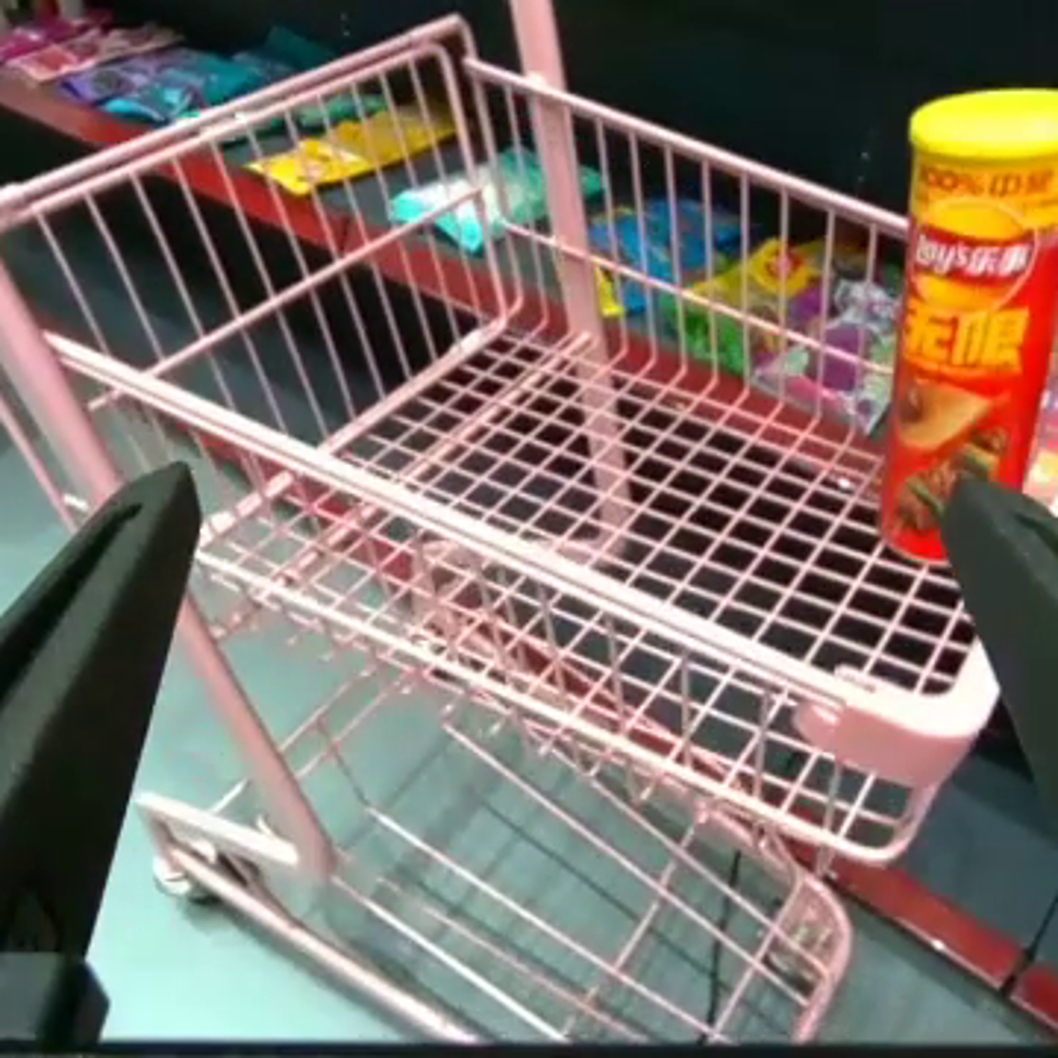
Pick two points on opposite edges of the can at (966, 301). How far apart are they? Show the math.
True size: about 21.0 cm
Opposite edges: (909, 554), (1015, 89)
Apparent size = sqrt((1015 - 909)^2 + (554 - 89)^2) = 477 px
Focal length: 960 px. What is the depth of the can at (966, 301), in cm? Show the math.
Distance from the camera = focal length * true size / apparent size = 960 * 21.0 / 477 = 42.3 cm
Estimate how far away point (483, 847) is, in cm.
101.5
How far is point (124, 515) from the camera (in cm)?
11.5
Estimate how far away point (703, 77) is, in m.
0.952
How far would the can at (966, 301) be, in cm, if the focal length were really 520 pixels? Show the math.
Distance from the camera = focal length * true size / apparent size = 520 * 21.0 / 477 = 22.9 cm
